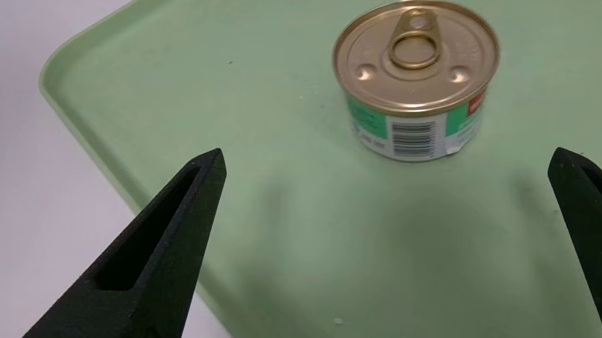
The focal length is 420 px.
How much jaw opening does the small round gold-lidded tin at (416, 49) require (inches)? Answer in a sentence.
Answer:
A grasp on the small round gold-lidded tin at (416, 49) requires a jaw opening of about 2.4 inches.
